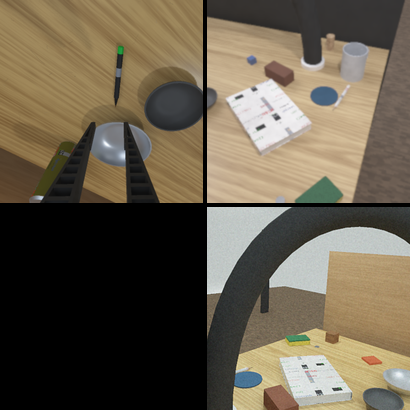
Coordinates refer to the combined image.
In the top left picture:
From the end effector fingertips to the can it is 20.6 centimetres.
